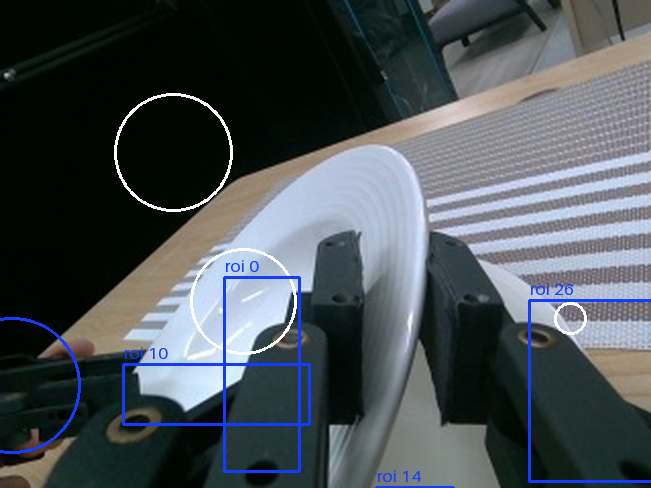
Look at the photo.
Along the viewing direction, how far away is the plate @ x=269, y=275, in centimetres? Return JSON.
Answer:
{"answer_cm": 21.5}
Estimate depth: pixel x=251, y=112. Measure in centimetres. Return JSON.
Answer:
{"answer_cm": 150.9}
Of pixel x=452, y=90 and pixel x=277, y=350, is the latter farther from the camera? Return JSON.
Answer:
{"answer": false}
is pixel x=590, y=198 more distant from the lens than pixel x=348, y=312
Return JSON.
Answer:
{"answer": true}
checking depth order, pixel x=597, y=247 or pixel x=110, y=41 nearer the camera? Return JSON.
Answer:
{"answer": "pixel x=597, y=247"}
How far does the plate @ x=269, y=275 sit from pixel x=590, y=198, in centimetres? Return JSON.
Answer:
{"answer_cm": 18.9}
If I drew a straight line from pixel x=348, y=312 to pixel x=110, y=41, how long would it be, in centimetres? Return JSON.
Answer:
{"answer_cm": 144.1}
